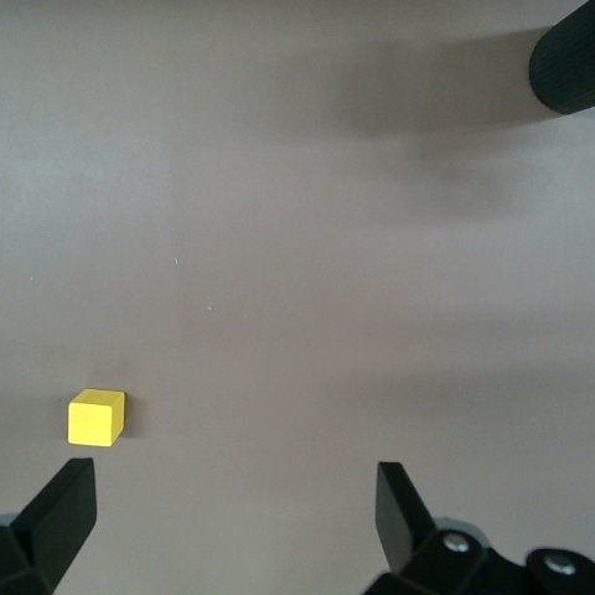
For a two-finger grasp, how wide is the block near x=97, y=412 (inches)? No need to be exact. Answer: 2 in.
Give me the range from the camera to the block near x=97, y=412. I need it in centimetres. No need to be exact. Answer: 53 cm.
